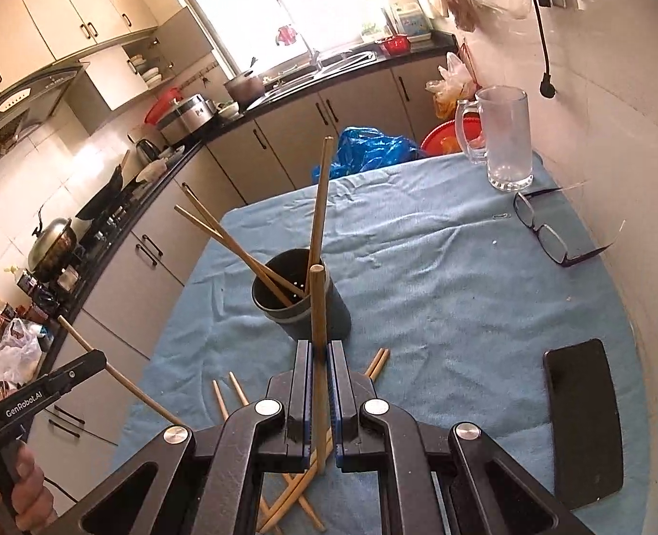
what depth is the blue towel near (x=440, y=286) at
[m]
Maybe 0.337 m.
How far does the camera sit from the point at (x=138, y=194), in m?
The camera is 1.243 m from the point at (x=138, y=194).
How far is the point at (x=494, y=170) from where the picture was taken, in m?
Close to 0.395 m.
